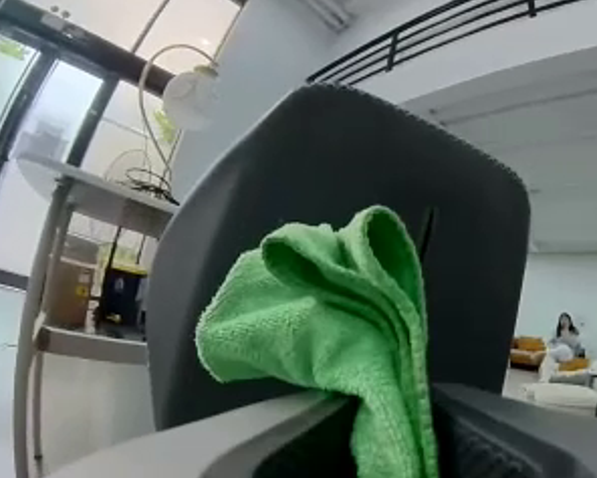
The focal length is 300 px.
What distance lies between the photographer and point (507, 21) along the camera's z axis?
5.945 ft

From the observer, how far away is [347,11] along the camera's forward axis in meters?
4.047

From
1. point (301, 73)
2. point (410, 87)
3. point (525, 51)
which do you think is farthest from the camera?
point (301, 73)

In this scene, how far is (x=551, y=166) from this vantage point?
276.9 centimetres

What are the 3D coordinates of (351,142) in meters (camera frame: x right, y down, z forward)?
(0.040, -0.077, 0.231)

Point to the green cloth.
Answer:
(357, 345)

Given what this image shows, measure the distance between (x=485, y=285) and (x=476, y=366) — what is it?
8.9cm

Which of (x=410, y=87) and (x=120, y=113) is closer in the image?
(x=410, y=87)

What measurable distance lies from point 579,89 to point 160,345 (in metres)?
3.045

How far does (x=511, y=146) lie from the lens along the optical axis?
2741 millimetres

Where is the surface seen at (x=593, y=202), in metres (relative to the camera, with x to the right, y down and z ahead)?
(4.207, -0.542, 3.073)

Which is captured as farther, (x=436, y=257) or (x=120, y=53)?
(x=120, y=53)

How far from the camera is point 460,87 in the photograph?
1.937 m

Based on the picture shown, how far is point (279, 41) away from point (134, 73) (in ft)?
6.557

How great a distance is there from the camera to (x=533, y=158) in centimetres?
277.3

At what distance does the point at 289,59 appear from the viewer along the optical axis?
4.064 metres

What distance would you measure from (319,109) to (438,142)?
11.2 centimetres

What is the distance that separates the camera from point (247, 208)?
8.84 inches
